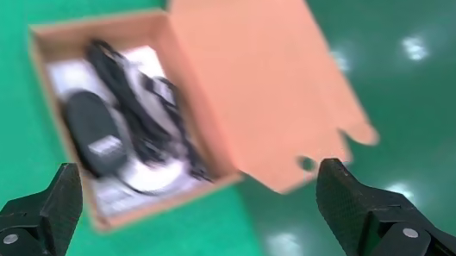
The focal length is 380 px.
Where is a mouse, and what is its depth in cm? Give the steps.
Position in the image: (96, 136)
Endpoints: (71, 95), (116, 172)
Apparent span = √((116 − 71)² + (172 − 95)²) = 89 px
Real span ≈ 10.7 cm
Distance from the camera = focal length × real span / apparent span = 380 × 10.7 / 89 = 45.7 cm
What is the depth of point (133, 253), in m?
0.433
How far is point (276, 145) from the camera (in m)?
0.482
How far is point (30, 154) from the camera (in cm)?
42.7
